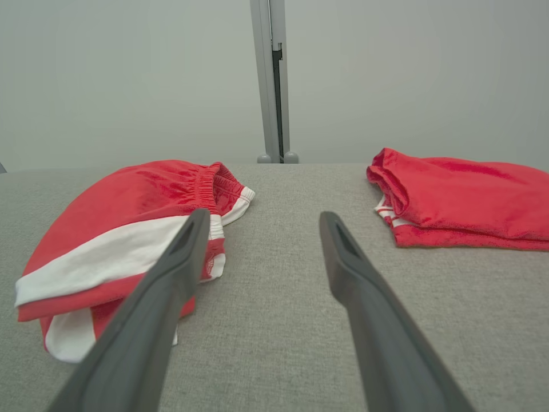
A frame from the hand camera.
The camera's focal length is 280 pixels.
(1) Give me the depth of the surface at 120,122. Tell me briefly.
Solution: The distance from the camera to the surface at 120,122 is 0.730 m.
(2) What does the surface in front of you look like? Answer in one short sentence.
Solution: It is a flat, plain grey surface with a fabric-like texture.
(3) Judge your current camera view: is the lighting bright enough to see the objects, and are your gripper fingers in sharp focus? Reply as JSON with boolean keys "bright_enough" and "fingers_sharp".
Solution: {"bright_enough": true, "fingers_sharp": false}
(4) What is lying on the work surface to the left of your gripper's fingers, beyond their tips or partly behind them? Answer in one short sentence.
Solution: A loosely folded red cloth item with white bands is lying there.
